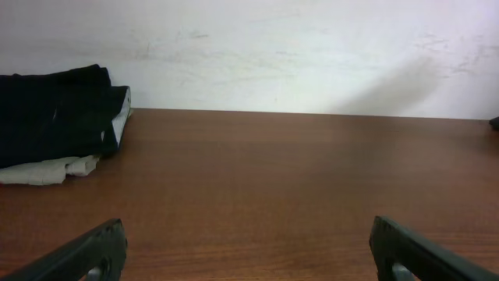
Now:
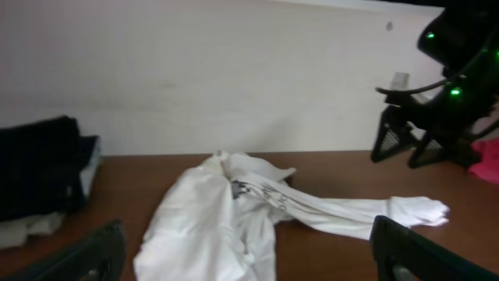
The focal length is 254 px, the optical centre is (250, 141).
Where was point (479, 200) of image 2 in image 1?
out of view
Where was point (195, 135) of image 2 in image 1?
[224, 91]
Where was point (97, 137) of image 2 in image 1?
[127, 88]
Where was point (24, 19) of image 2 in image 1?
out of view
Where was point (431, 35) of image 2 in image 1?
moved
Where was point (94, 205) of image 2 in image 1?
[125, 153]
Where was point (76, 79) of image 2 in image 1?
[106, 26]
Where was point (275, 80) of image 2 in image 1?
[313, 35]
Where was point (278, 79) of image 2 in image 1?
[316, 33]
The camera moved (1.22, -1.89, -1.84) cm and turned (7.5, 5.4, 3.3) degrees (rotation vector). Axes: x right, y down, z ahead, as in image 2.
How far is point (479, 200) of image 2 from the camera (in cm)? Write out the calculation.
In image 1: out of view, so can't triangulate
Depth ≈ 52.1 cm
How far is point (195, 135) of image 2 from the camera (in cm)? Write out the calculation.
In image 1: (224, 91)
Lens distortion: small
Without the rotation = (224, 91) rotated by (-7.5, -5.4, -3.3) degrees = (198, 127)
Shift in y = 127 − 135 = -8 px, too small to triangulate
Depth ≈ 62.3 cm
